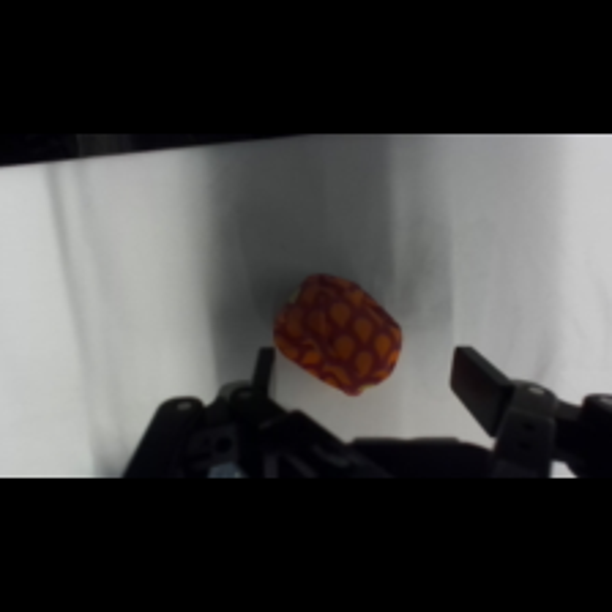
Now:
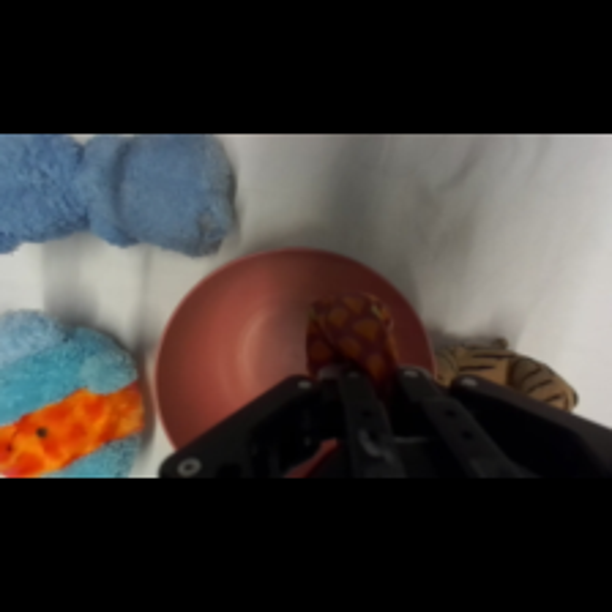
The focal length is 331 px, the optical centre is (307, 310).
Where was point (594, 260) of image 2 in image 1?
out of view
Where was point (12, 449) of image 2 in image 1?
out of view
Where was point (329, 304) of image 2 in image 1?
moved
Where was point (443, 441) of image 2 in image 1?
on the gripper
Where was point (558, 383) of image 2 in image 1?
out of view
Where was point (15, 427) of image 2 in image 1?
out of view
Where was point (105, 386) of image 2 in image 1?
out of view
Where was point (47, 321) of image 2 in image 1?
out of view
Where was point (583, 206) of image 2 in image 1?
out of view
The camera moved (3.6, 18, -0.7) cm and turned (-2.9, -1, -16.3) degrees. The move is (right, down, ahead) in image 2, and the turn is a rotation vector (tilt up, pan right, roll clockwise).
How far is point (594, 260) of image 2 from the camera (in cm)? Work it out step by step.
In image 1: out of view, so can't triangulate
Depth ≈ 25.6 cm
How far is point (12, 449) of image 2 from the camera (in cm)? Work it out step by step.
In image 1: out of view, so can't triangulate
Depth ≈ 20.5 cm
